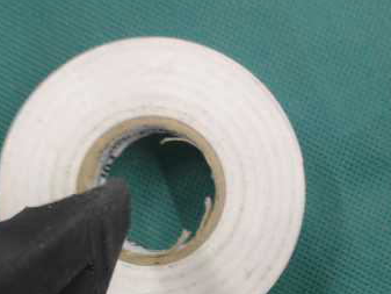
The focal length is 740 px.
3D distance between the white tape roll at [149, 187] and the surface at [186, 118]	28 mm.
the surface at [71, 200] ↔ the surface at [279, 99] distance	74 mm.
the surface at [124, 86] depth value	181 mm.
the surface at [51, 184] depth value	182 mm.
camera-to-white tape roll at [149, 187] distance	199 mm.
